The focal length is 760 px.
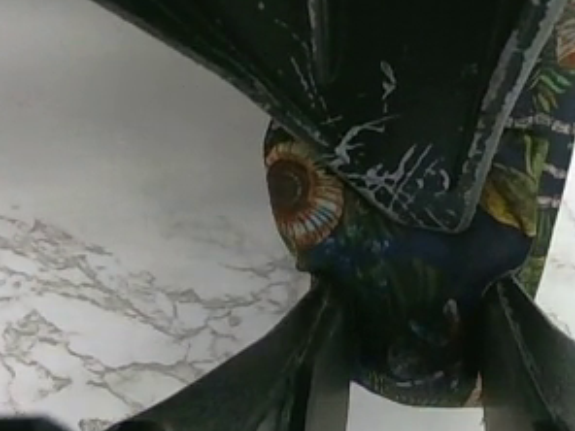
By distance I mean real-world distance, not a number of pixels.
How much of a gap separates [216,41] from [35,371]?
12.0 centimetres

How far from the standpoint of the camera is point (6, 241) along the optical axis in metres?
0.177

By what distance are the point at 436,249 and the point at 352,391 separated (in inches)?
2.56

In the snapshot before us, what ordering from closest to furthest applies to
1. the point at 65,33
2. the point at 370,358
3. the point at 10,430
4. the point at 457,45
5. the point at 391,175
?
the point at 10,430, the point at 457,45, the point at 391,175, the point at 370,358, the point at 65,33

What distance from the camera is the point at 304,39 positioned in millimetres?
92

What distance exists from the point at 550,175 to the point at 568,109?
1.1 cm

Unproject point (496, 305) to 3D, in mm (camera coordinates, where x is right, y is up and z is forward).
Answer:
(33, -15, 119)

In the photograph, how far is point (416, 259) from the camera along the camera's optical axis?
0.396 ft

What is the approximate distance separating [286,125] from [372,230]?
0.026 metres

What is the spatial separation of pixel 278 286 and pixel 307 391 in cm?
7.5

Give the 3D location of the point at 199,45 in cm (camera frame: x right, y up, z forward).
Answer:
(-1.0, 2.0, 9.3)

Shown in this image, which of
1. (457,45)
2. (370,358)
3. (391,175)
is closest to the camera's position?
(457,45)

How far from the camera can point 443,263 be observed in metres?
0.120

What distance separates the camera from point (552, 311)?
0.158 meters

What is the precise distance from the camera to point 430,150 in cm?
10.3

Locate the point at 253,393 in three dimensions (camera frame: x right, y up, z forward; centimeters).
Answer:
(-0.4, -2.0, 8.9)

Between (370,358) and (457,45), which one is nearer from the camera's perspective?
(457,45)

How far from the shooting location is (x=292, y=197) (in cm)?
12.1

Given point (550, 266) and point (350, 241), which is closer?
point (350, 241)

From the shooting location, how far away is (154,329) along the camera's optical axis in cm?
17.8

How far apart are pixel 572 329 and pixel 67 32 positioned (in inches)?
4.71

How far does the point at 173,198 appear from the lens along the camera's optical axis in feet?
0.541

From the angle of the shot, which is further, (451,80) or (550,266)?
(550,266)
